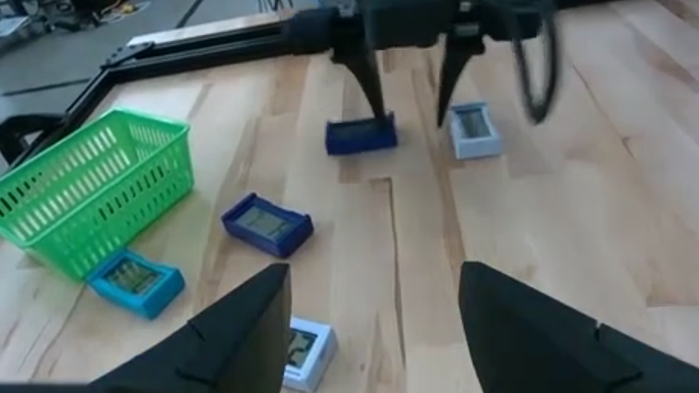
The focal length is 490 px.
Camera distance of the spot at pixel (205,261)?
Approximately 35.4 centimeters
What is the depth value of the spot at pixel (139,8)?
Approximately 392.2 centimeters
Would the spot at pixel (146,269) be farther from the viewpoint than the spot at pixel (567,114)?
No
